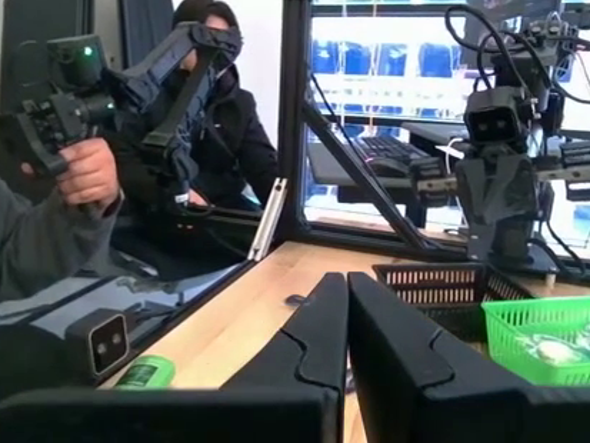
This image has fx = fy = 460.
So how far away from us is pixel (x=387, y=319) in this picture?
A. 7.9 centimetres
B. 1.7 centimetres
C. 17.0 centimetres
D. 3.6 centimetres
=> A.
i need the depth for pixel (x=547, y=430)
A. 3.6 centimetres
B. 6.1 centimetres
C. 2.1 centimetres
D. 10.5 centimetres
=> A.
camera to pixel (x=459, y=330) distance pls
A. 29.6 centimetres
B. 48.8 centimetres
=> B.
Could you work out the distance between pixel (x=459, y=330) and pixel (x=387, y=319)?
A. 45.0 centimetres
B. 199.0 centimetres
C. 21.4 centimetres
D. 94.6 centimetres
=> A.
Could you check which is nearer to the camera, pixel (x=209, y=210) or pixel (x=57, y=146)?
A. pixel (x=57, y=146)
B. pixel (x=209, y=210)
=> A.
Is the distance from the camera to pixel (x=302, y=357) greater than the distance to pixel (x=192, y=350)?
A. No
B. Yes
=> A.
How far from pixel (x=192, y=350) is pixel (x=547, y=430)?
A. 21.2 centimetres
B. 45.9 centimetres
=> B.
